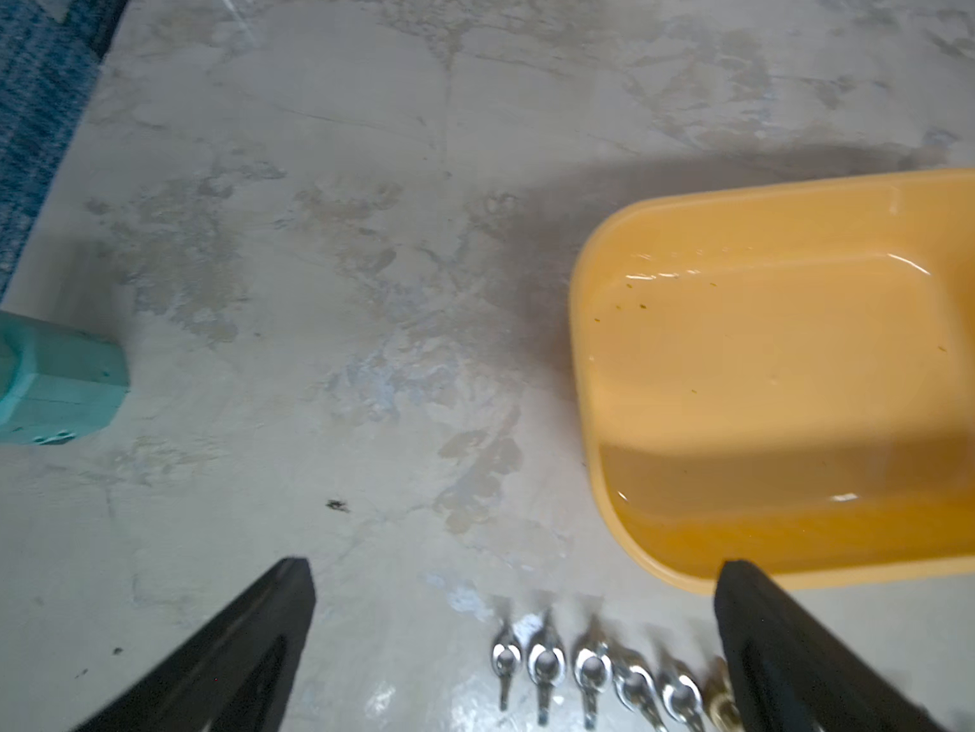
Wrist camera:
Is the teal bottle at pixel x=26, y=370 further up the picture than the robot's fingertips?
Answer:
yes
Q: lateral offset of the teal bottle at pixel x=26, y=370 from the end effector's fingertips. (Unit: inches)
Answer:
9.5 in to the left
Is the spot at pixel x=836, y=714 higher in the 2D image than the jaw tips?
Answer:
no
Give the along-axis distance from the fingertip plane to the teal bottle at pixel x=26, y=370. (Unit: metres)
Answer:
0.116 m
